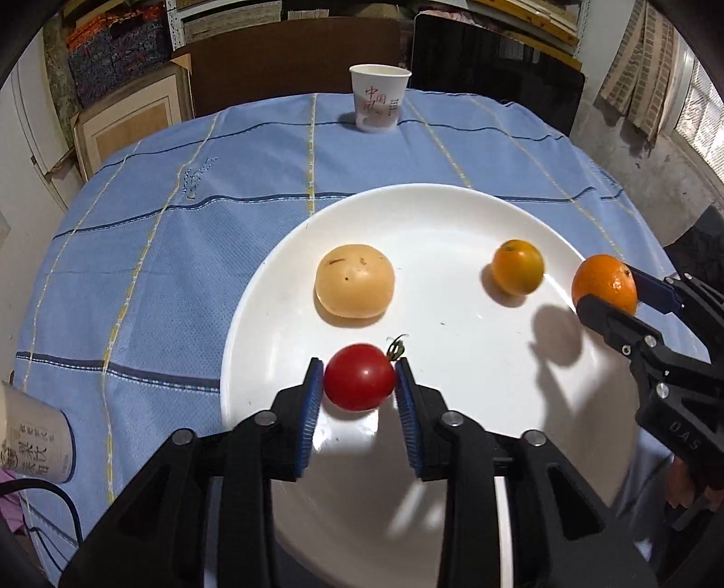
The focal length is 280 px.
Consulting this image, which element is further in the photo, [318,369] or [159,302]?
[159,302]

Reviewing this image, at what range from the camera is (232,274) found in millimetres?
181

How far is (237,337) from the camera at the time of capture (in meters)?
0.119

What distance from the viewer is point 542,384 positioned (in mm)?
141

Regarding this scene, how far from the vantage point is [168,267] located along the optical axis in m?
0.182

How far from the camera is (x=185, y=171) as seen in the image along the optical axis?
25.5cm

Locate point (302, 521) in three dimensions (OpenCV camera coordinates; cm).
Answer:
(-2.4, 9.8, 9.1)

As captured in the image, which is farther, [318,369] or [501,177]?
[501,177]

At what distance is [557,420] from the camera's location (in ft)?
0.419

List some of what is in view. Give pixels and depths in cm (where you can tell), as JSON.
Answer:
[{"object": "plate", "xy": [453, 213], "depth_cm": 18.7}, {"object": "red tomato", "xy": [360, 376], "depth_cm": 10.3}, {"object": "yellow tomato", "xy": [518, 267], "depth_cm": 14.9}, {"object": "can", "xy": [32, 443]}, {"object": "pale fruit", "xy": [354, 281], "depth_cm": 13.7}, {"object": "cup", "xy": [379, 97], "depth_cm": 25.6}]

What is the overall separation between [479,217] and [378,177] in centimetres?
11.0

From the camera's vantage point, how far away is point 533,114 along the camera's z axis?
1.306ft

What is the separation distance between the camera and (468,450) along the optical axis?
63 millimetres

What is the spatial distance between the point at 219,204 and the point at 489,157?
12.38 inches

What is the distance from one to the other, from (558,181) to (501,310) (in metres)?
0.272

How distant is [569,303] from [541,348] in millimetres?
51

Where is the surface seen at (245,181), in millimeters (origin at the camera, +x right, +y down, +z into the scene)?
(-111, -115, 240)

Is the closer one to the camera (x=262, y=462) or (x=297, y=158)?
(x=262, y=462)
